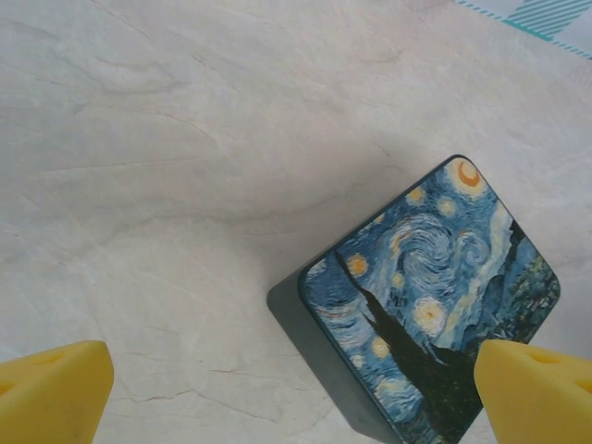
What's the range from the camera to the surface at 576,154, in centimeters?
Approximately 44.9 cm

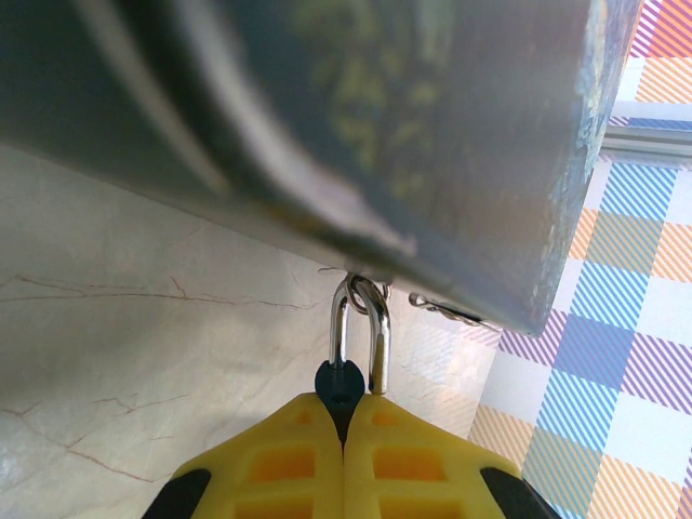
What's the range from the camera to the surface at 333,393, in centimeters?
Approximately 8.8 cm

